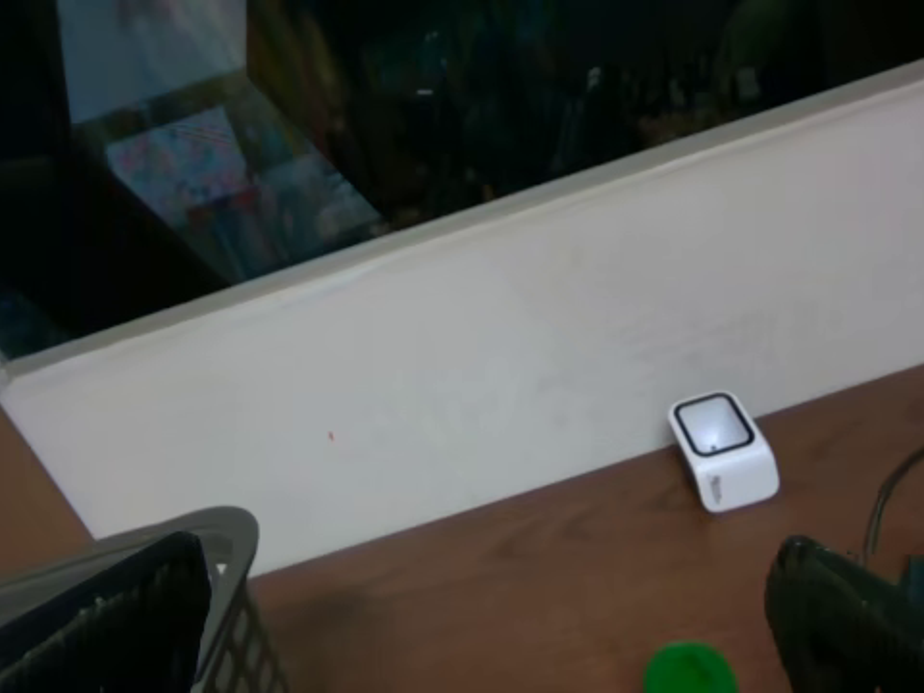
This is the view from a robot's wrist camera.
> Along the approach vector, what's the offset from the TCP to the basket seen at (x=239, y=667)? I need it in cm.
The basket: 19.9 cm.
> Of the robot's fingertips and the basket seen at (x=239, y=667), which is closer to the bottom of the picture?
The basket seen at (x=239, y=667) is closer to the bottom edge than the robot's fingertips.
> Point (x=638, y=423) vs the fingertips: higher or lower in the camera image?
In the camera image, point (x=638, y=423) appears higher than the fingertips.
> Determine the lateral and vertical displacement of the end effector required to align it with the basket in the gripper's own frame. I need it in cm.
You'd go 15.7 cm to the left and 29.2 cm down.
